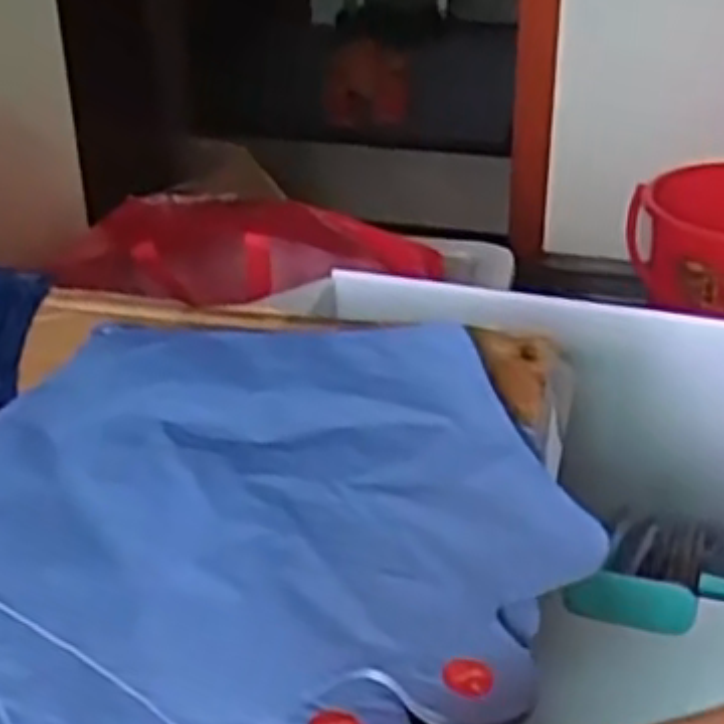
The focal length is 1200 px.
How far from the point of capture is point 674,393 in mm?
757

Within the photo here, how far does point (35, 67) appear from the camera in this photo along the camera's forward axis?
129.6cm

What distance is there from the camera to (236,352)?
20.42 inches

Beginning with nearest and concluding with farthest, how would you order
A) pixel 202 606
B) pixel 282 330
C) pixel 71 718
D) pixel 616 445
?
pixel 71 718 < pixel 202 606 < pixel 282 330 < pixel 616 445

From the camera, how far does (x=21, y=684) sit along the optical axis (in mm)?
355

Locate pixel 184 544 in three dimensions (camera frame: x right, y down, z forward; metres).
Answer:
(-0.061, 0.062, 0.407)

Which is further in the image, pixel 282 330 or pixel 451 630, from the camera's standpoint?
pixel 282 330

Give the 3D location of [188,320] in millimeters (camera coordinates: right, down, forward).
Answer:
(-82, -19, 563)

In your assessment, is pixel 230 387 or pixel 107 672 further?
pixel 230 387

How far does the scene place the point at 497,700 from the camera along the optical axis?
0.35 m

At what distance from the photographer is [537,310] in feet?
2.47

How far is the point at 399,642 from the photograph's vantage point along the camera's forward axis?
36.4 cm

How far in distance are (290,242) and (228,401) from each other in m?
0.61

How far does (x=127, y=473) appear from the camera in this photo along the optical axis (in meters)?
0.45

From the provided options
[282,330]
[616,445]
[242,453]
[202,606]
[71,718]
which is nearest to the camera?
[71,718]

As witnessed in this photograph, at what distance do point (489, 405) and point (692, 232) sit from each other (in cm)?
146.3

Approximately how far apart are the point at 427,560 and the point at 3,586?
0.14 m

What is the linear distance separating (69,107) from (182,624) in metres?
1.06

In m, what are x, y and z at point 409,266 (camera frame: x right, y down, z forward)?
(0.047, -0.096, 1.203)

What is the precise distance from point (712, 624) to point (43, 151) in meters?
1.05

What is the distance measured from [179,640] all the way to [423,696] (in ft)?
0.25

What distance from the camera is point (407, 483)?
1.444 ft
